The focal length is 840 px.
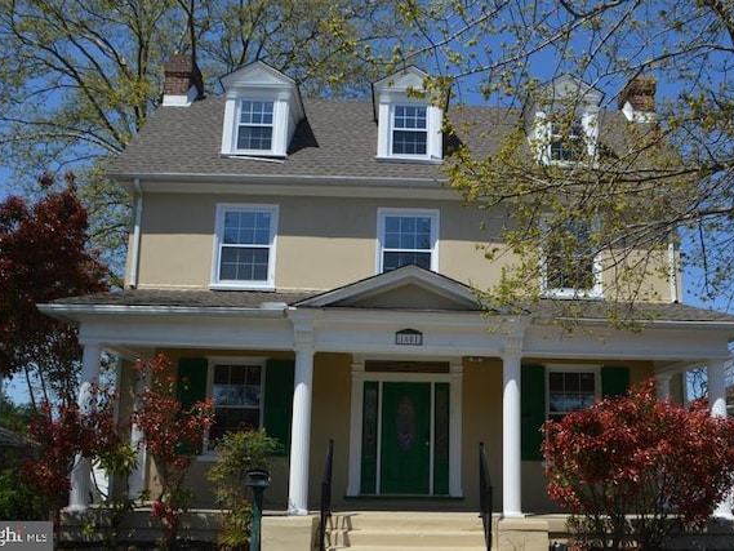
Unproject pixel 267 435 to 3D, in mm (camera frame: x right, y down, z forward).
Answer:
(-1733, 2792, 14755)

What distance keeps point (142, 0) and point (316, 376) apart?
49.5 feet

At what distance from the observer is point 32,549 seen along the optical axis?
1006cm

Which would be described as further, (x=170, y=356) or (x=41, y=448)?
(x=170, y=356)

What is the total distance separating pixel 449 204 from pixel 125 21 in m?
14.6

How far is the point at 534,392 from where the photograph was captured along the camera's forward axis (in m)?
15.1

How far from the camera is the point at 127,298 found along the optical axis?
44.9 feet

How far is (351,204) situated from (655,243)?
262 inches

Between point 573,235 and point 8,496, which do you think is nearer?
point 573,235

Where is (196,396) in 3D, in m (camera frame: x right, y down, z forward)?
(-3.02, 2.15, 15.03)

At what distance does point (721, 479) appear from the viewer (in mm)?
11313

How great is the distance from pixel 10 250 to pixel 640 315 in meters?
11.0

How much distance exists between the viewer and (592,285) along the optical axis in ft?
36.6

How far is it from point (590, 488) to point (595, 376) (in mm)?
4260

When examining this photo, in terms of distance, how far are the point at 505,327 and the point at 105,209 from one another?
1509 centimetres

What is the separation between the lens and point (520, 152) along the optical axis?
1567 centimetres

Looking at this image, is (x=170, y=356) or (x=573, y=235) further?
(x=170, y=356)

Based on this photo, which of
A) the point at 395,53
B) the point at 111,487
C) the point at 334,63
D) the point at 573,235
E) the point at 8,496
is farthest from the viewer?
the point at 334,63

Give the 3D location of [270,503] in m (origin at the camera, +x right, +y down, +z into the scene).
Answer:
(-1.65, 3.89, 14.42)

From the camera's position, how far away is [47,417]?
12.0 m

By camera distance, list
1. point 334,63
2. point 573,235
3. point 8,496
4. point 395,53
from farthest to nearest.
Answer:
point 334,63, point 8,496, point 573,235, point 395,53

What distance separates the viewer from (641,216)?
1026 centimetres

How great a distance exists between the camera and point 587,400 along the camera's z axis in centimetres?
1541
